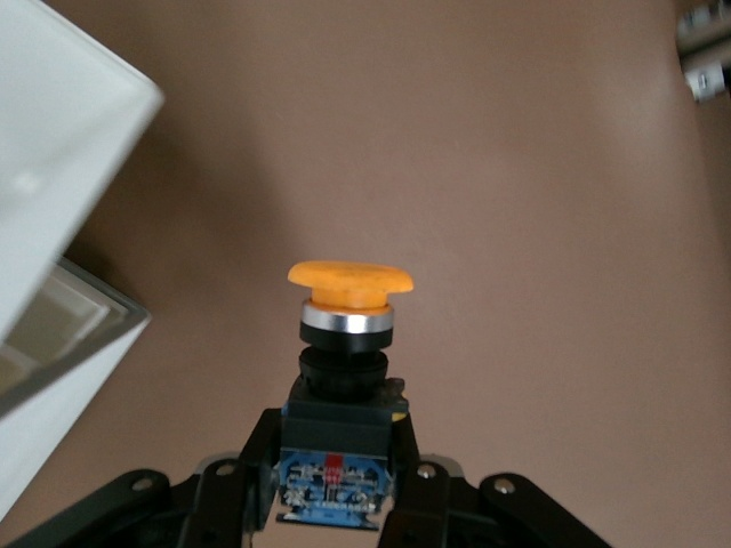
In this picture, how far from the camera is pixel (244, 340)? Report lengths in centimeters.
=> 43.1 centimeters
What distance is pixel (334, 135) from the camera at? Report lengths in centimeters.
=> 40.6 centimeters
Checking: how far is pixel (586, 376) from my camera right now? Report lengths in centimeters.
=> 46.8 centimeters
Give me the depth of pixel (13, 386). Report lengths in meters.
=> 0.252 meters
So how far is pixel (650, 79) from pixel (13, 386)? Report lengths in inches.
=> 22.3 inches
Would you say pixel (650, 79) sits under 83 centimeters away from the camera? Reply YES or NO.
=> YES
